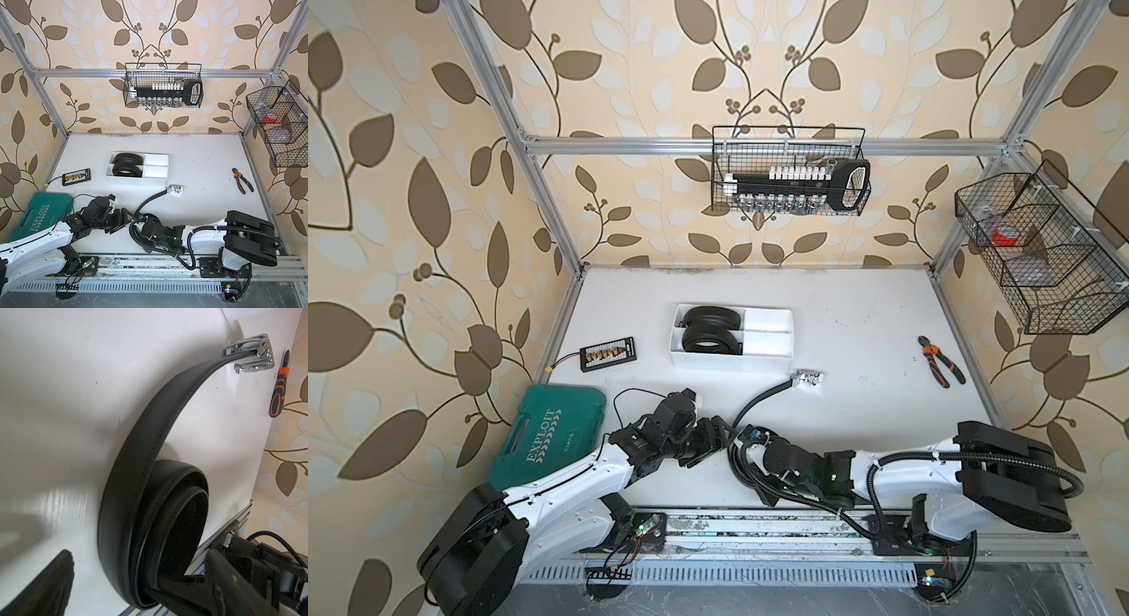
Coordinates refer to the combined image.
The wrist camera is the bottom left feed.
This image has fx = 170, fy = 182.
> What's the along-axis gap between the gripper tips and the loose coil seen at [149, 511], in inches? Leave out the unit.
1.1
